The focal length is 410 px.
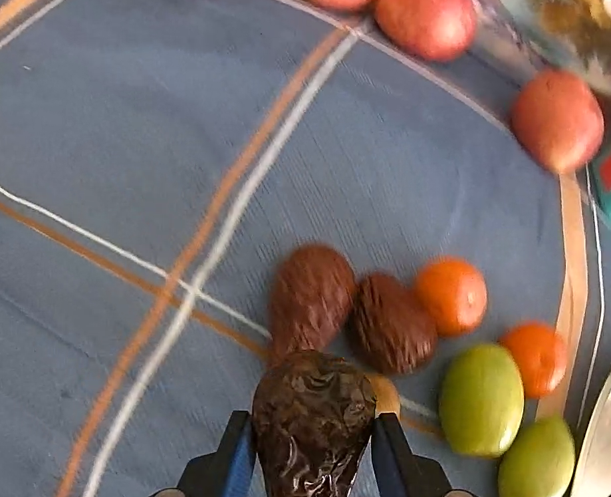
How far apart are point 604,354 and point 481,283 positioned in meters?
0.140

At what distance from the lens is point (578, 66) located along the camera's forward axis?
0.282 metres

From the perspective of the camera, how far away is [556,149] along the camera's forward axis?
252mm

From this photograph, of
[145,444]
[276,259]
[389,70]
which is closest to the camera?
[145,444]

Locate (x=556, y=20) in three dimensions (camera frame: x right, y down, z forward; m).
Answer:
(0.210, -0.207, 0.262)

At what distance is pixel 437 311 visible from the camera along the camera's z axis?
16.8cm

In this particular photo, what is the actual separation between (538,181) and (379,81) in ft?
0.441

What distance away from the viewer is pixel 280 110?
0.212m

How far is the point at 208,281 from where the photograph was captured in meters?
0.163

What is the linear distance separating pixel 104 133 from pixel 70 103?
3.2 cm

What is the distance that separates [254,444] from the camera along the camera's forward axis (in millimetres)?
101

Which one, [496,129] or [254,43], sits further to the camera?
[496,129]

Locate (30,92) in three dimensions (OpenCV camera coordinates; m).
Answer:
(-0.148, -0.092, 0.175)

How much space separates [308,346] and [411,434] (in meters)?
0.066

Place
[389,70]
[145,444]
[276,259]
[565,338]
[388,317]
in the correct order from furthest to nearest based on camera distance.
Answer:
[389,70] → [565,338] → [276,259] → [388,317] → [145,444]

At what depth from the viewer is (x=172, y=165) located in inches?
7.09

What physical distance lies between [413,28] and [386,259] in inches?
7.14

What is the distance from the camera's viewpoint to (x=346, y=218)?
195 mm

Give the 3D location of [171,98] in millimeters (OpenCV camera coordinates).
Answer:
(-69, -80, 196)

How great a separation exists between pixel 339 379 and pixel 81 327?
4.05 inches

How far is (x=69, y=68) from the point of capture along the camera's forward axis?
0.187m

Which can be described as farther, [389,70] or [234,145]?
[389,70]

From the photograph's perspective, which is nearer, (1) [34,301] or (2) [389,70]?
(1) [34,301]
